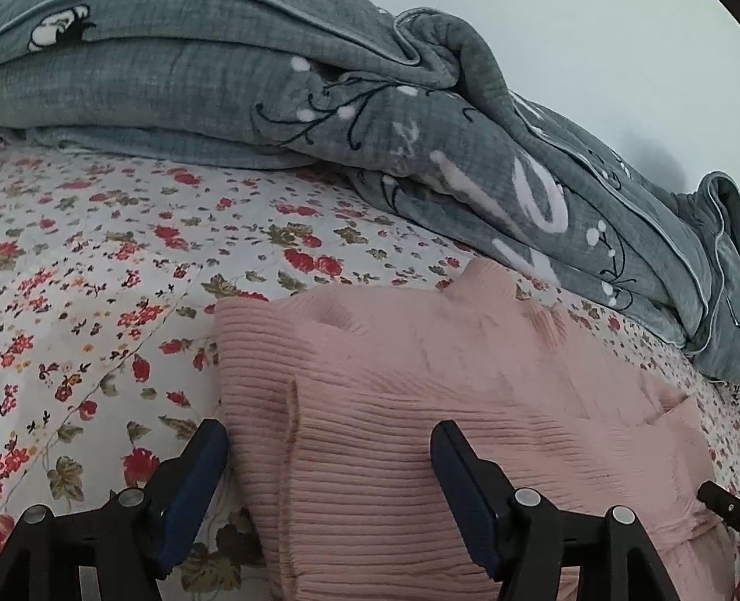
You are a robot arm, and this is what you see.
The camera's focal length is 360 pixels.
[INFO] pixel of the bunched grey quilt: (x=277, y=91)
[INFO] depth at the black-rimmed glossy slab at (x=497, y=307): Black-rimmed glossy slab not visible
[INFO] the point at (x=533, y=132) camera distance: 35.2 cm
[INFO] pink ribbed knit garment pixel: (x=393, y=395)
